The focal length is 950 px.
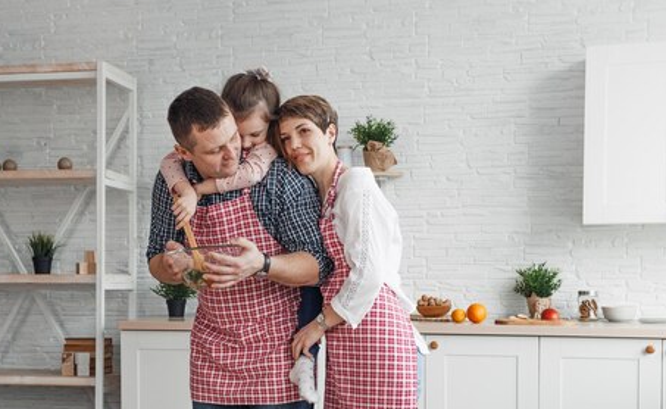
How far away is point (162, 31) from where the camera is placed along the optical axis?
17.8 ft

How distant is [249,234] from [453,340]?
2.22 metres

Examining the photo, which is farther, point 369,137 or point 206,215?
point 369,137

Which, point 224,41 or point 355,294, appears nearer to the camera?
point 355,294

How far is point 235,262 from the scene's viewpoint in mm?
2306

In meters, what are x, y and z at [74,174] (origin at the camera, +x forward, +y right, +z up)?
(4.96, -1.35, 0.16)

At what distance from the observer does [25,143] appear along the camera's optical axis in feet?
18.3

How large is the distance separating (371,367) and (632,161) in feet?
7.98

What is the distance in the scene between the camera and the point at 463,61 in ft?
16.7

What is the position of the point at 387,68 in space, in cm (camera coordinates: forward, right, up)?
(515, 29, 74)

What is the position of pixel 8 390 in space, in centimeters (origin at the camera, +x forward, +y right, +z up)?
(554, -190, -109)

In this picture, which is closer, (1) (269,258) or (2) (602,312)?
(1) (269,258)

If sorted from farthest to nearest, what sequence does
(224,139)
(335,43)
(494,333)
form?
1. (335,43)
2. (494,333)
3. (224,139)

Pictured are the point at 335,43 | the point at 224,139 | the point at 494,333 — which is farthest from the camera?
the point at 335,43

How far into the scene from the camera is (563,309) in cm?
492

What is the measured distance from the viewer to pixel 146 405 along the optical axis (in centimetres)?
478

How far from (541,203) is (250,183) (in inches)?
113

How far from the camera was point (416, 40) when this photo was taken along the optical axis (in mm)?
5127

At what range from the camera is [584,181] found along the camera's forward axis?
4.57m

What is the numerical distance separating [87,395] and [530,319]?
8.38ft

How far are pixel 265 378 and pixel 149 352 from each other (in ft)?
8.04

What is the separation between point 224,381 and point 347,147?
100 inches

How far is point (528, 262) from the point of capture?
497 centimetres
